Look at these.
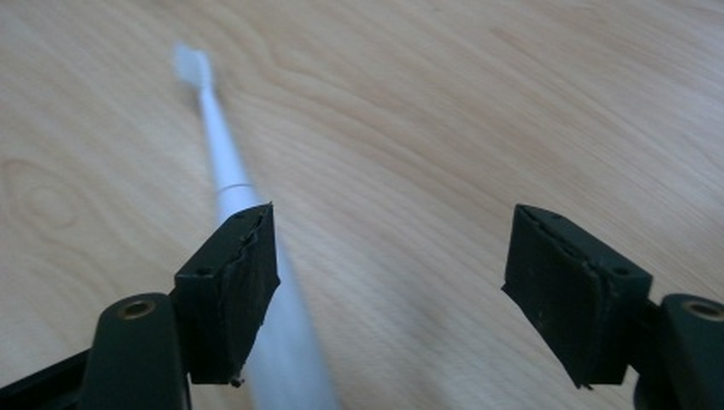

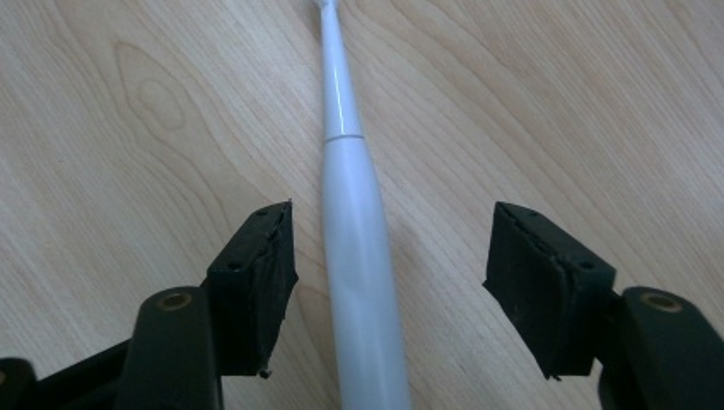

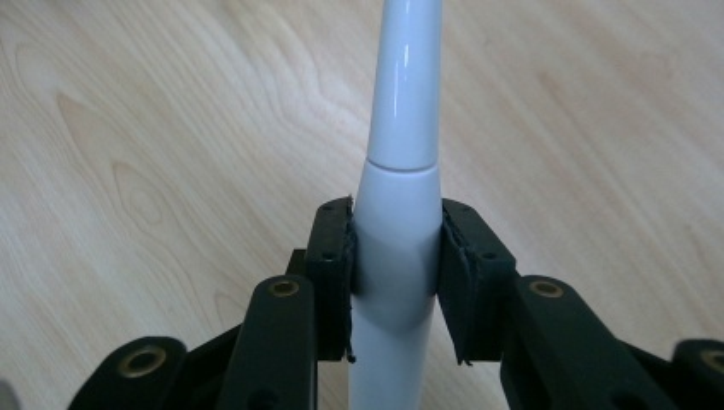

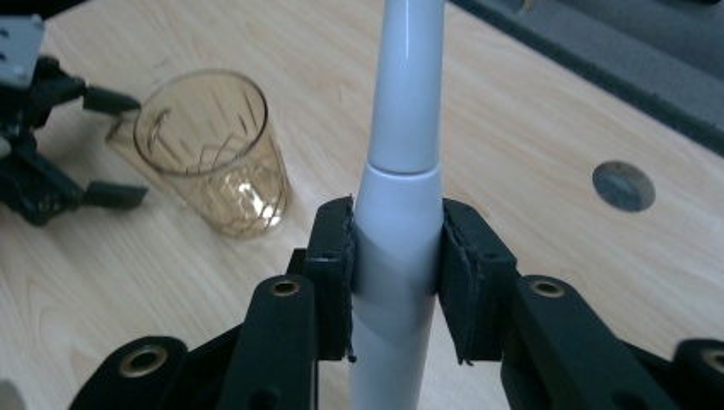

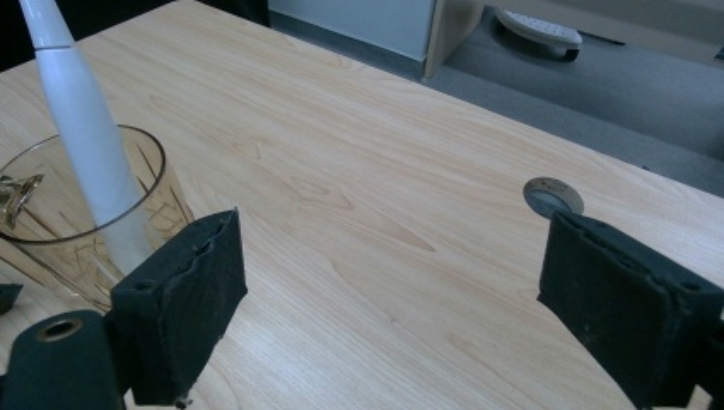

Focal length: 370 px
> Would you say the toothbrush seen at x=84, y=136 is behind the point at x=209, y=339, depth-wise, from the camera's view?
Yes
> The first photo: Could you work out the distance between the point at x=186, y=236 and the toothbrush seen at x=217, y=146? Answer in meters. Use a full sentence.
distance from the point at x=186, y=236 to the toothbrush seen at x=217, y=146 is roughly 0.042 meters
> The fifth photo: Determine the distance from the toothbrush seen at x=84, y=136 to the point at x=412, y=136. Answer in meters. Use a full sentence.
The straight-line distance between the toothbrush seen at x=84, y=136 and the point at x=412, y=136 is 0.257 meters.
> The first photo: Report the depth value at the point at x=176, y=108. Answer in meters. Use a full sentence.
Seen from the camera, the point at x=176, y=108 lies at a depth of 0.178 meters.
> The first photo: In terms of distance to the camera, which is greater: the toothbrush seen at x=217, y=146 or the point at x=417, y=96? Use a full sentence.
Looking at the toothbrush seen at x=217, y=146 and the point at x=417, y=96, the one further back is the point at x=417, y=96.
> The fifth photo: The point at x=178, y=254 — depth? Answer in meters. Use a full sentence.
The camera's distance to the point at x=178, y=254 comes out to 0.073 meters.
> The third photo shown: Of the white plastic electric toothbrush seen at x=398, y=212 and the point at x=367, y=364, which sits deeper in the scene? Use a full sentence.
Of the white plastic electric toothbrush seen at x=398, y=212 and the point at x=367, y=364, the camera is farther from the point at x=367, y=364.
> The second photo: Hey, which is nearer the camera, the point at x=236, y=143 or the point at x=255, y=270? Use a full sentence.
Measured from the camera, the closer of the point at x=236, y=143 and the point at x=255, y=270 is the point at x=255, y=270.
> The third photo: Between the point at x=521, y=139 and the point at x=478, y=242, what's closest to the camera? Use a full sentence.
Measured from the camera, the closer of the point at x=521, y=139 and the point at x=478, y=242 is the point at x=478, y=242.
